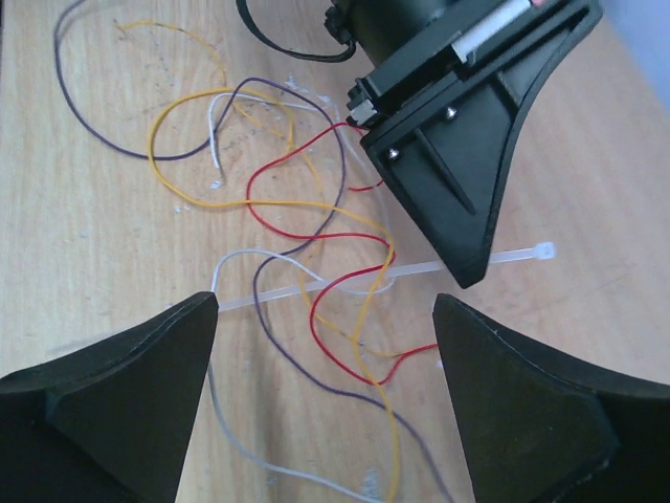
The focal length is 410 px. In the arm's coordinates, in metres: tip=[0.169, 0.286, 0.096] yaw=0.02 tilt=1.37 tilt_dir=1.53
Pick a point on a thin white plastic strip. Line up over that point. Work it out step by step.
Thin white plastic strip: pixel (542, 252)
Where the gripper would land: (277, 361)
Error right in the image ≈ 0.214 m
Error up in the image ≈ 0.106 m
Image right, in the arm's axes = (cos(yaw), sin(yaw)) = (cos(0.02), sin(0.02)) = (1.000, 0.020)
Image up, in the arm's axes = (-sin(yaw), cos(yaw)) = (-0.020, 1.000)
Move = error right * image right + error up * image up = 0.214 * (1.000, 0.020) + 0.106 * (-0.020, 1.000) = (0.212, 0.110) m
Target = tip + move = (0.169, 0.286) + (0.212, 0.110) = (0.381, 0.396) m
Length of the move = sqrt(0.212^2 + 0.110^2) = 0.239 m
Already lined up (within 0.02 m)? 0.239 >= 0.02, so no
